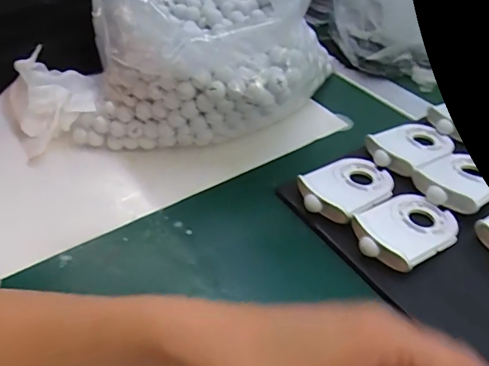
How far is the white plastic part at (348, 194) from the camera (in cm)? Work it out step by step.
Opposite edges: (304, 205), (389, 174)
Real span ≈ 7.8 cm
Span in pixels = √((389 − 304)² + (205 − 174)²) = 90 px
Focal length ≈ 450 px
Depth = focal length × real span / span in pixels = 450 × 7.8 / 90 = 39.0 cm
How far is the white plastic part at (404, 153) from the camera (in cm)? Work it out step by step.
Opposite edges: (373, 160), (451, 138)
Real span ≈ 7.7 cm
Span in pixels = √((451 − 373)² + (160 − 138)²) = 81 px
Depth = focal length × real span / span in pixels = 450 × 7.7 / 81 = 42.8 cm
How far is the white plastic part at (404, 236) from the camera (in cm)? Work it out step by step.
Opposite edges: (361, 252), (450, 212)
Real span ≈ 7.8 cm
Span in pixels = √((450 − 361)² + (252 − 212)²) = 98 px
Depth = focal length × real span / span in pixels = 450 × 7.8 / 98 = 35.8 cm
